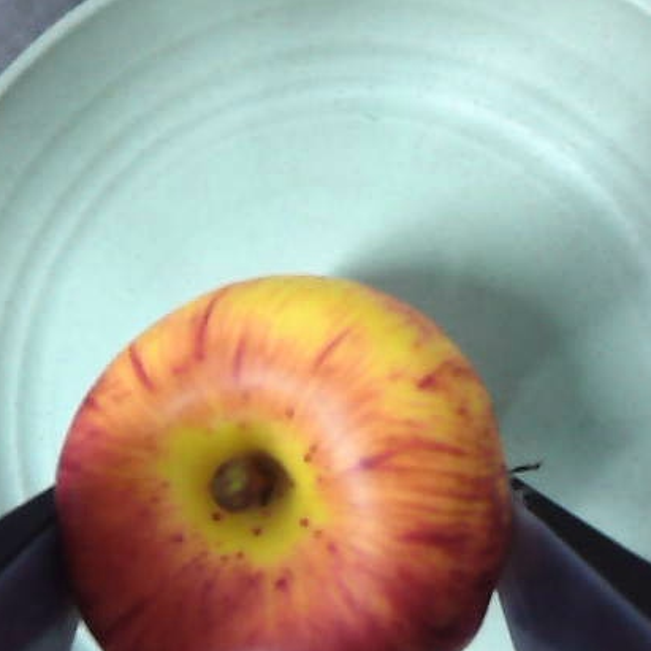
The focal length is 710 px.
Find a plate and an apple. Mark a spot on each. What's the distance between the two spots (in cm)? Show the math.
Plate: at (525, 152), depth ≈ 14.2 cm
Apple: at (281, 493), depth ≈ 9.4 cm
Difference across the image ≈ 7.5 cm
Depth difference = 14.2 - 9.4 = 4.8 cm
Total distance = √(difference across the image² + depth difference²) = √(7.5² + 4.8²) = 8.9 cm
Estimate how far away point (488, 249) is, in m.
0.146
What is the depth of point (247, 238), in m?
0.158
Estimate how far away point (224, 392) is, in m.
0.096
